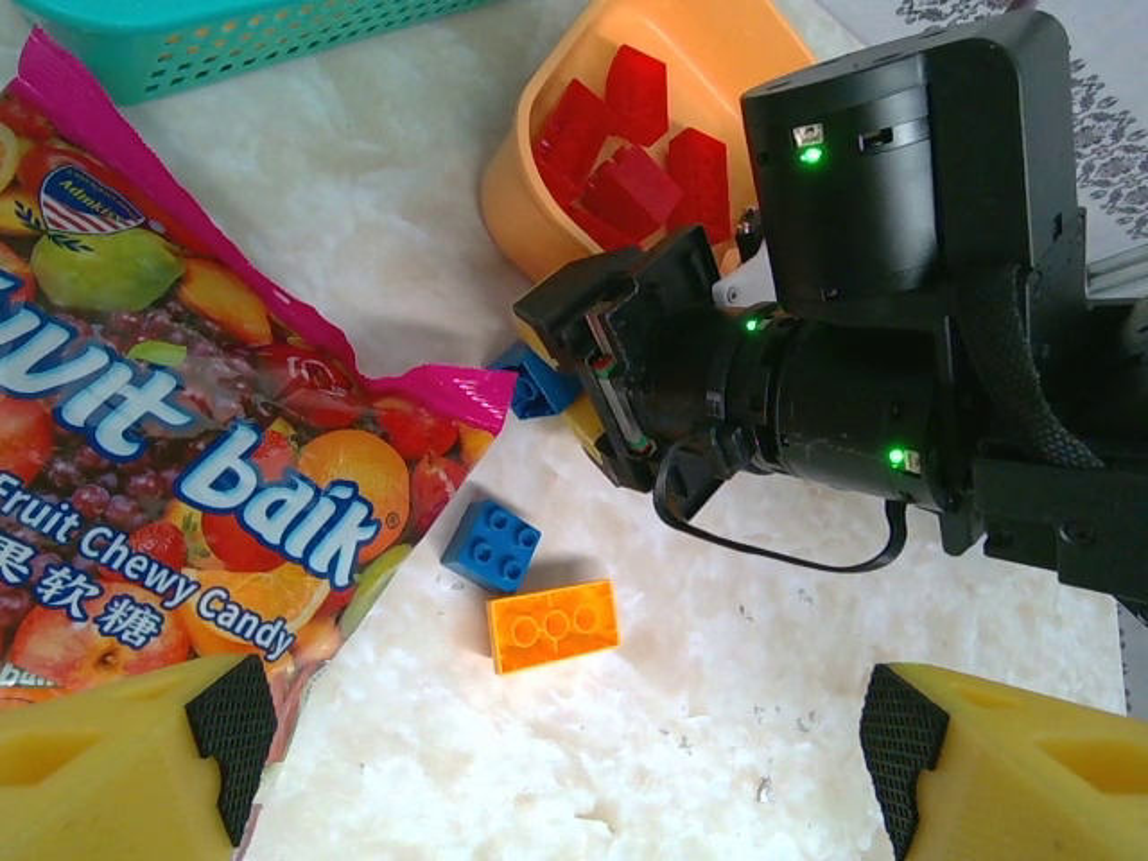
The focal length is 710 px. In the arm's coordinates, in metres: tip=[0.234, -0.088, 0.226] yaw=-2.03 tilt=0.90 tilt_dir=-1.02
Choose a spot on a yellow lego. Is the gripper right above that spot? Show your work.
Yellow lego: at (564, 623)
Spot straight below the gripper: (283, 652)
Offset right in the image ≈ 0.127 m
Offset up in the image ≈ 0.010 m
Image right, in the arm's axes = (cos(yaw), sin(yaw)) = (cos(-2.03), sin(-2.03)) = (-0.443, -0.896)
Image up, in the arm's axes = (-sin(yaw), cos(yaw)) = (0.896, -0.443)
Move = offset right × image right + offset up × image up = 0.127 × (-0.443, -0.896) + 0.010 × (0.896, -0.443) = (-0.047, -0.118) m
New position = tip + move = (0.234, -0.088) + (-0.047, -0.118) = (0.187, -0.206) m
Length of the move = √((-0.047)² + (-0.118)²) = 0.127 m
Lined up (within 0.02 m)? 0.127 ≥ 0.02, so no
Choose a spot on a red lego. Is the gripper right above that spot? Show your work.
Red lego: at (635, 79)
Spot straight below the gripper: (283, 652)
Offset right in the image ≈ 0.165 m
Offset up in the image ≈ 0.315 m
Image right, in the arm's axes = (cos(yaw), sin(yaw)) = (cos(-2.03), sin(-2.03)) = (-0.443, -0.896)
Image up, in the arm's axes = (-sin(yaw), cos(yaw)) = (0.896, -0.443)
Move = offset right × image right + offset up × image up = 0.165 × (-0.443, -0.896) + 0.315 × (0.896, -0.443) = (0.209, -0.287) m
New position = tip + move = (0.234, -0.088) + (0.209, -0.287) = (0.443, -0.375) m
Length of the move = √(0.209² + (-0.287)²) = 0.355 m
Lined up (within 0.02 m)? 0.355 ≥ 0.02, so no
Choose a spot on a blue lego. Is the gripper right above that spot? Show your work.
Blue lego: at (492, 546)
Spot straight below the gripper: (283, 652)
Offset right in the image ≈ 0.089 m
Offset up in the image ≈ 0.043 m
Image right, in the arm's axes = (cos(yaw), sin(yaw)) = (cos(-2.03), sin(-2.03)) = (-0.443, -0.896)
Image up, in the arm's axes = (-sin(yaw), cos(yaw)) = (0.896, -0.443)
Move = offset right × image right + offset up × image up = 0.089 × (-0.443, -0.896) + 0.043 × (0.896, -0.443) = (-0.001, -0.099) m
New position = tip + move = (0.234, -0.088) + (-0.001, -0.099) = (0.233, -0.187) m
Length of the move = √((-0.001)² + (-0.099)²) = 0.099 m
Lined up (within 0.02 m)? 0.099 ≥ 0.02, so no
